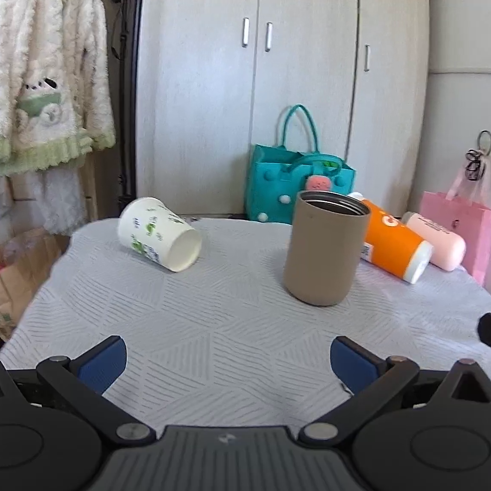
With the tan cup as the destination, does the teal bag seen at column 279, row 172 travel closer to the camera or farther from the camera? closer
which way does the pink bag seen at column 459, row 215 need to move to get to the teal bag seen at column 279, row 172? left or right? left
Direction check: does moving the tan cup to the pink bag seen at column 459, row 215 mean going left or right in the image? right
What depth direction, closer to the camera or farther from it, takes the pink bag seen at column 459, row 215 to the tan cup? closer
